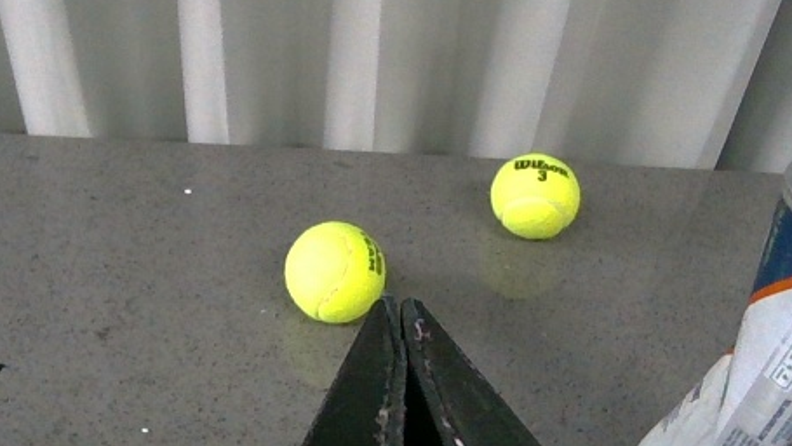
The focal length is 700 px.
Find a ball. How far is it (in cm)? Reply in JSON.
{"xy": [333, 265], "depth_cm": 44.6}
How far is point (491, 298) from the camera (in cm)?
51.0
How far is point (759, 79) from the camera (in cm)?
65.8
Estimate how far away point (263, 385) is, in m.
0.43
